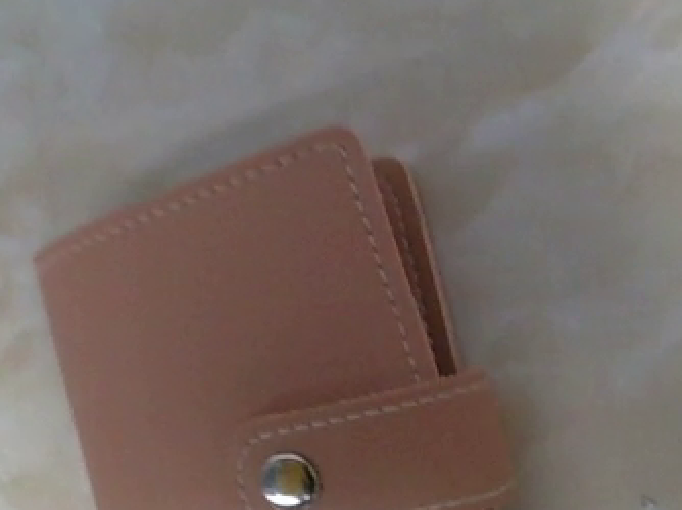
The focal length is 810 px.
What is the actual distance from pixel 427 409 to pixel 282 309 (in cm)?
2.9

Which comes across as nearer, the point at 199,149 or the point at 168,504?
the point at 168,504

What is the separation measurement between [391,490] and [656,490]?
0.05 meters

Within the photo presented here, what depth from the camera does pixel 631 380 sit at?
0.433 feet

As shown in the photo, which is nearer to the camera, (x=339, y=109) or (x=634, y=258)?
(x=634, y=258)

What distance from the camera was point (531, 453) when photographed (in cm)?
13.8

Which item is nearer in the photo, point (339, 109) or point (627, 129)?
point (627, 129)

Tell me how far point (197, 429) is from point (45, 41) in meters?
0.10

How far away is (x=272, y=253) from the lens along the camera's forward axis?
0.434ft

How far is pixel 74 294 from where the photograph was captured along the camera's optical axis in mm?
146

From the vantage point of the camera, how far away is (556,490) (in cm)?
13.6

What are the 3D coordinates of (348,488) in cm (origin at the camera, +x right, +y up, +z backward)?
(0.1, -3.6, -12.3)

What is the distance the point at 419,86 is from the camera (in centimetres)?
14.8

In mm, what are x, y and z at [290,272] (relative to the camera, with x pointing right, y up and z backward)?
(-8, -3, -131)

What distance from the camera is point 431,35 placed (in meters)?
0.15

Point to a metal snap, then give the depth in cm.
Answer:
[288,478], 12.4 cm

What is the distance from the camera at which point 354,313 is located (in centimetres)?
12.7

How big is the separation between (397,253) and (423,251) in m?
0.01
